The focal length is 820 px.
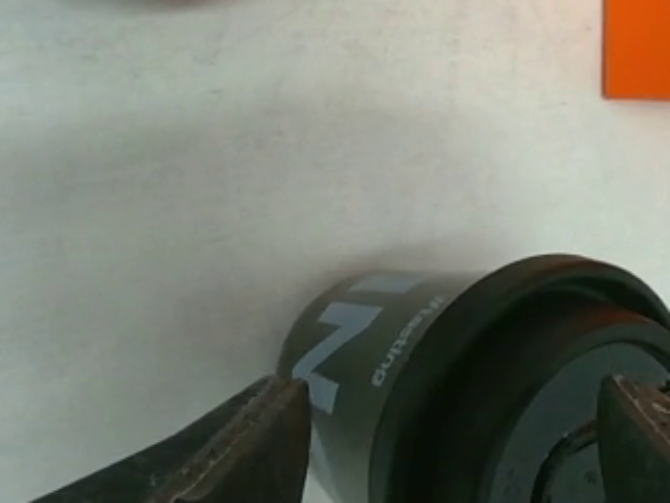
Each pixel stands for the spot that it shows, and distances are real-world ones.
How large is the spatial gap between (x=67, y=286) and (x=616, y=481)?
147 mm

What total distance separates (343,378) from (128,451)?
2.95 inches

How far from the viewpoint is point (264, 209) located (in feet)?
0.793

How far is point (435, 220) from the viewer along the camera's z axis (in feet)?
0.876

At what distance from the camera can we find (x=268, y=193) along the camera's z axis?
0.793 feet

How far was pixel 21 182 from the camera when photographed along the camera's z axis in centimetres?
21.4

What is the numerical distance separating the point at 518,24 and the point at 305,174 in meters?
0.094

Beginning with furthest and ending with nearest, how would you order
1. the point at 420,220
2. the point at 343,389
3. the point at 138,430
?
the point at 420,220 > the point at 138,430 > the point at 343,389

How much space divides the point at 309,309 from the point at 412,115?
0.070m

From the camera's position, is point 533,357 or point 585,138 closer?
point 533,357

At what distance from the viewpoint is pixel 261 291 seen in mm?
243

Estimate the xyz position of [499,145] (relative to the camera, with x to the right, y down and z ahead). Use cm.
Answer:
(5.6, -3.6, 27.6)

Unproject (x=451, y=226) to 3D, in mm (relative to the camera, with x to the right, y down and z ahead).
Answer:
(39, -8, 270)

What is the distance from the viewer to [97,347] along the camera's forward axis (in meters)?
0.225

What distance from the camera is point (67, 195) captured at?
219mm

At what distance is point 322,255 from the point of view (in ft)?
0.823

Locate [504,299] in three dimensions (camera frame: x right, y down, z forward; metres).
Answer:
(0.034, 0.010, 0.160)

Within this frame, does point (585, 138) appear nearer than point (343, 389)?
No

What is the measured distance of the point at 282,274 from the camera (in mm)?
246

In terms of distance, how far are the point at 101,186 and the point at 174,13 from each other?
1.95 inches

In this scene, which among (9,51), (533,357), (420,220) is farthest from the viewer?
(420,220)

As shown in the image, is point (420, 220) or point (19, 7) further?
point (420, 220)

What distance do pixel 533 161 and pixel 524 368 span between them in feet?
0.483
